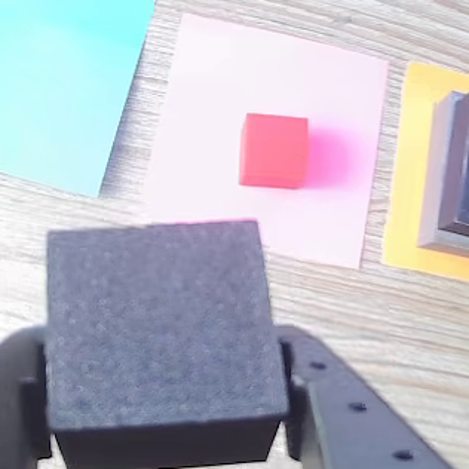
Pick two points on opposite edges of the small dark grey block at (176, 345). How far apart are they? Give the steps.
Real size ≈ 3.8 cm
Edges: (48, 354), (276, 339)
Apparent size = √((276 - 48)² + (354 - 339)²) = 228 px
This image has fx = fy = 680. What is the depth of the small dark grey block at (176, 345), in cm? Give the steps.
Distance = focal length · real size / apparent size = 680 · 3.8 / 228 = 11.3 cm
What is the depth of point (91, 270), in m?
0.12
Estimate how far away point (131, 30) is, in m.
0.33
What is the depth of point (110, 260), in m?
0.12
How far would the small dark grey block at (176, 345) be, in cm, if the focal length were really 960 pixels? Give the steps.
Distance = focal length · real size / apparent size = 960 · 3.8 / 228 = 16.0 cm
